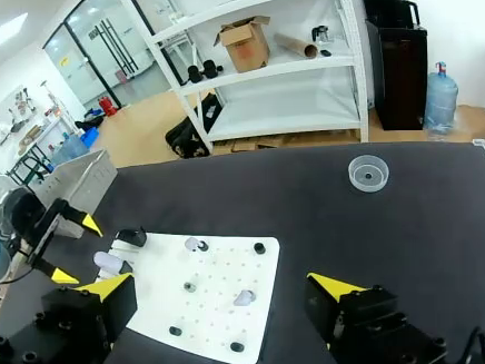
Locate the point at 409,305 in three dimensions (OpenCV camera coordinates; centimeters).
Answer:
(18.0, 12.6, 17.7)

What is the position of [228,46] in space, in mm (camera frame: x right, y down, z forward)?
(-64, -739, 1125)

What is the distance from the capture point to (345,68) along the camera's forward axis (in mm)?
1506

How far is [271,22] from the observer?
4.382ft

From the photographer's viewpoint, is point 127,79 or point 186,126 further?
point 127,79

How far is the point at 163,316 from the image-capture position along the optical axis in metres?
0.25

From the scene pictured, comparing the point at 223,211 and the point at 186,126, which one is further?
the point at 186,126

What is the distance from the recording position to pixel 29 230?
253 mm

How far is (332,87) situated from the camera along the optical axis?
5.453 ft

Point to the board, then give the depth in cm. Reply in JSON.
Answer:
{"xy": [209, 293], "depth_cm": 26.3}

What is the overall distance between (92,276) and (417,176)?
0.57 metres

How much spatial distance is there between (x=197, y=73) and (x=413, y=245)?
1465mm

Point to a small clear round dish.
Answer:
(366,171)

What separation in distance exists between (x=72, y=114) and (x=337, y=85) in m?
4.54

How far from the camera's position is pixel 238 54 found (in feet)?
3.81

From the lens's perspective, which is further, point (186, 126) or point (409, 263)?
point (186, 126)

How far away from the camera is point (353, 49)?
96.1cm

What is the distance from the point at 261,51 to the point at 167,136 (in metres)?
1.24

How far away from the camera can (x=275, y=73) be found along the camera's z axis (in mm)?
1196
